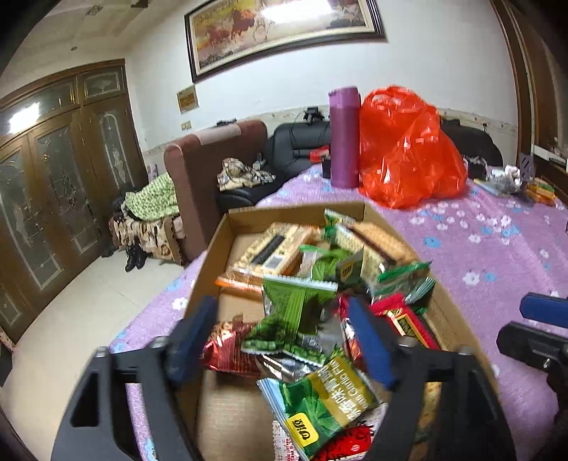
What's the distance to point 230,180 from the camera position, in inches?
52.3
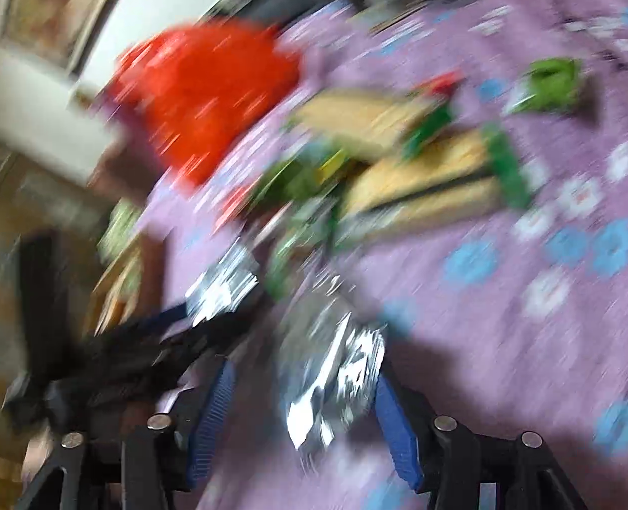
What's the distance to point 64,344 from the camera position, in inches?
4.7
